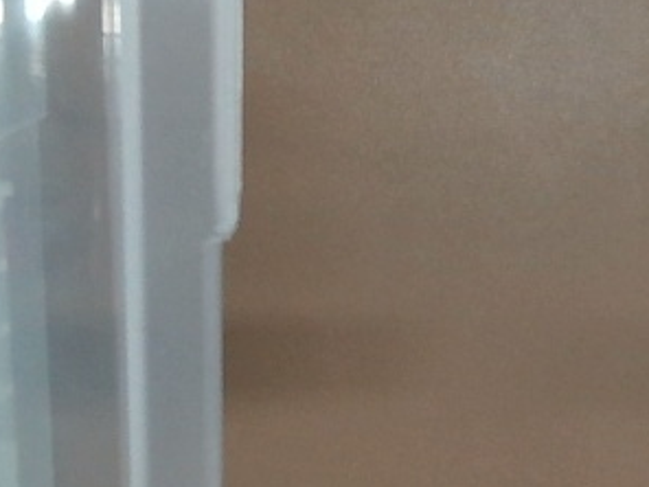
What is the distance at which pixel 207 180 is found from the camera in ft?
0.39

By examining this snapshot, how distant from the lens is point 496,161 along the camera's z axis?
0.31 metres

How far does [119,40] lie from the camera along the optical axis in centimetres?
11.5

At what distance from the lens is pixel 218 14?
113 millimetres

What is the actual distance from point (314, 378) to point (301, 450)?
2.9cm

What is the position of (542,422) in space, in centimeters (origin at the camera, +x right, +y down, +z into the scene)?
(8.6, 7.1, 32.7)

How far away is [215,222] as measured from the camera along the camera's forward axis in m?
0.12

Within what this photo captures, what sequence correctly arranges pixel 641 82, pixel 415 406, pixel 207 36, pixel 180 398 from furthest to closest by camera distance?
pixel 415 406 > pixel 641 82 > pixel 180 398 > pixel 207 36

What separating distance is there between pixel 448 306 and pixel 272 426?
80mm

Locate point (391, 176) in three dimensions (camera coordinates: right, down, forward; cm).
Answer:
(2.5, -2.4, 30.7)

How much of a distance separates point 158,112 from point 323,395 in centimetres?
21.9

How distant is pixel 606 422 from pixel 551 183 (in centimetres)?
10.0

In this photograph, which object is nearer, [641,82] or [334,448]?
[641,82]

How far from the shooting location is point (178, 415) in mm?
135

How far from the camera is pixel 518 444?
32.8cm

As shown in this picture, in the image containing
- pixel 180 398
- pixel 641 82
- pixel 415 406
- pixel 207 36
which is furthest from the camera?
pixel 415 406

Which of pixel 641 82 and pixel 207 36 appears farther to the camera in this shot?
pixel 641 82

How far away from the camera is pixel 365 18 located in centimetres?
29.6

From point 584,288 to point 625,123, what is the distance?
2.52 inches

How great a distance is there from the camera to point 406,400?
1.059 ft

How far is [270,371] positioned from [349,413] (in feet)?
0.11

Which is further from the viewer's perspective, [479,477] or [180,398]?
[479,477]

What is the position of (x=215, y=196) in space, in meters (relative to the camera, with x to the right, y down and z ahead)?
(-0.015, -0.006, 0.119)
